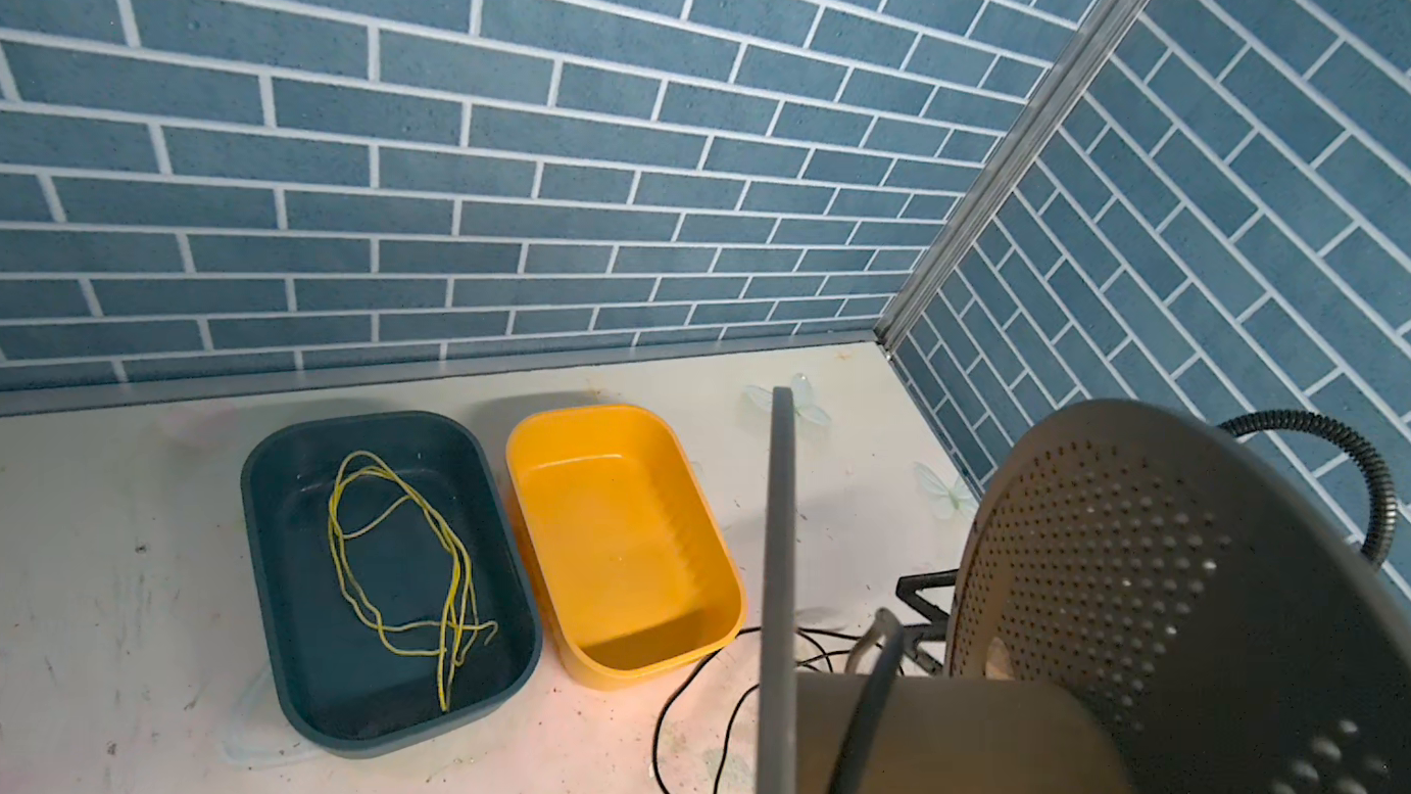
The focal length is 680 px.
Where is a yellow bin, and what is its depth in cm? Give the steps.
Position in the image: (642, 603)
Opposite edges: (575, 409), (667, 669)
Size in the image = √((667 - 575)² + (669 - 409)²) = 276 px
Physical size ≈ 24.2 cm
Distance from the camera = focal length × physical size / size in the image = 680 × 24.2 / 276 = 59.6 cm
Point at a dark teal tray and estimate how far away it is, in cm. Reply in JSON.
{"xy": [356, 696], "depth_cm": 49.8}
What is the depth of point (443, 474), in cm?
60.8
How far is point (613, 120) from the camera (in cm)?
58.5
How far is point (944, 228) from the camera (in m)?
0.942
